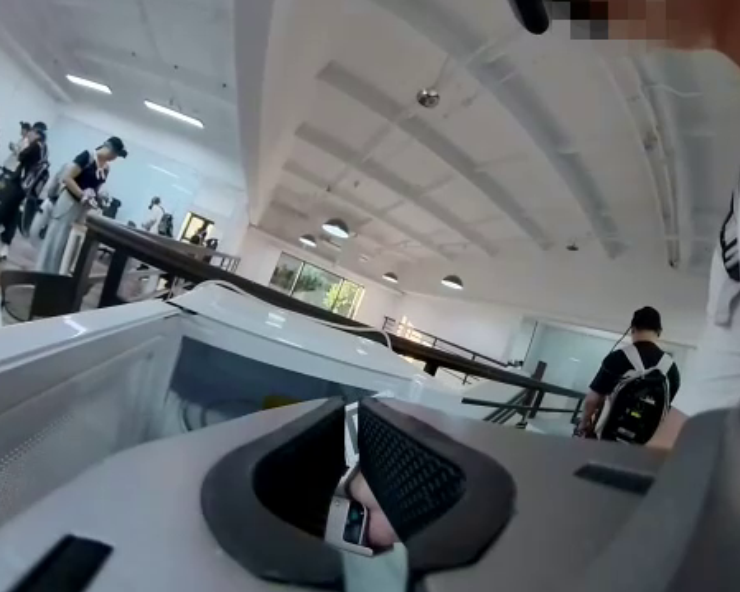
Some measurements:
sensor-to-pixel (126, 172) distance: 3.16 m
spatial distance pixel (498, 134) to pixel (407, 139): 1.38 m
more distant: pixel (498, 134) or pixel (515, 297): Pixel (515, 297)
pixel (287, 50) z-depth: 1.15 m
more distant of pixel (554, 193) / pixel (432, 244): Pixel (432, 244)
